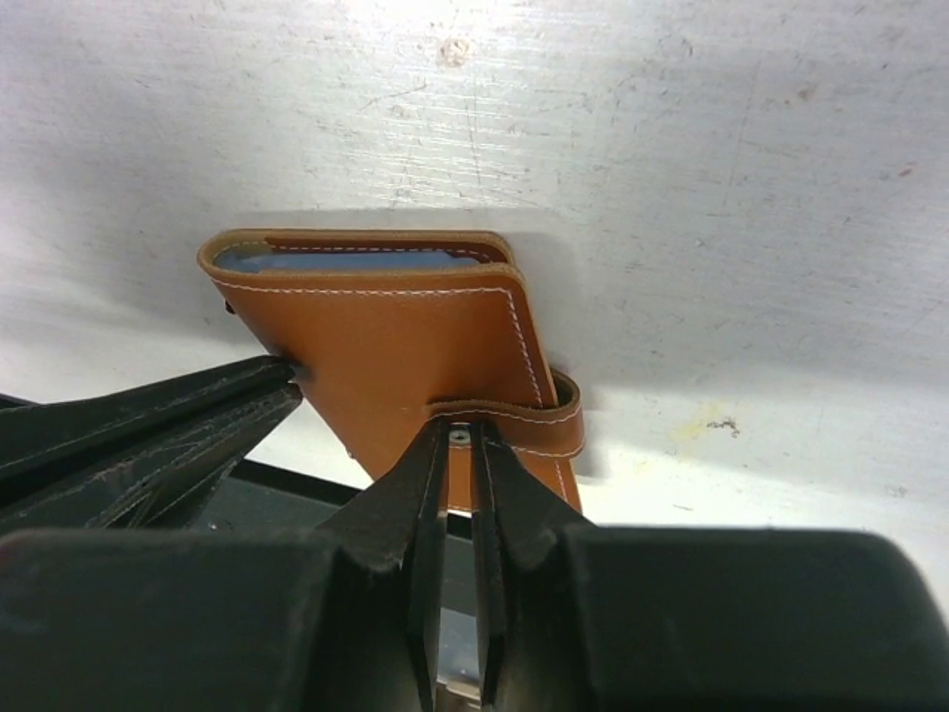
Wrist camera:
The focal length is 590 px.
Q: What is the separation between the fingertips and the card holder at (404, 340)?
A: Looks like 32 millimeters.
